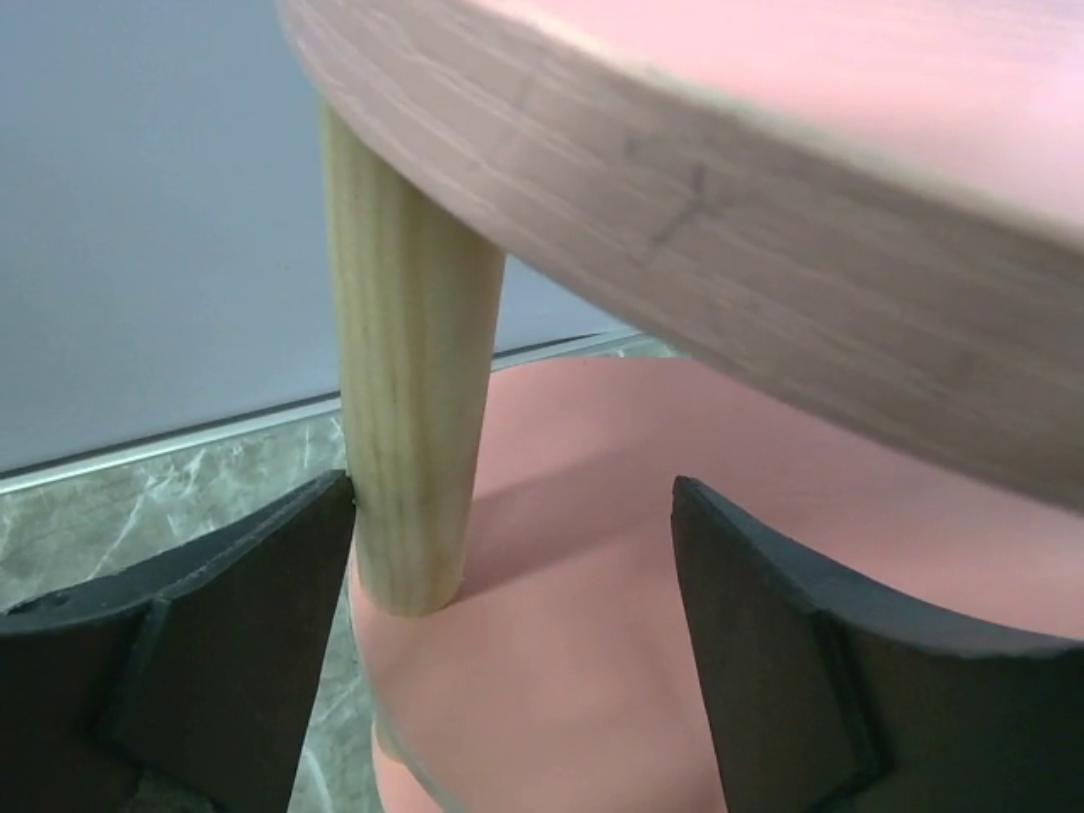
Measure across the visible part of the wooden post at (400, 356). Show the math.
True span: about 2.8 cm
Edges: (341, 361), (492, 349)
Span in the image = sqrt((492 - 341)^2 + (361 - 349)^2) = 151 px
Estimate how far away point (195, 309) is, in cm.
39.4
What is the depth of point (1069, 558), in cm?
23.6
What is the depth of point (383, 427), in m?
0.129
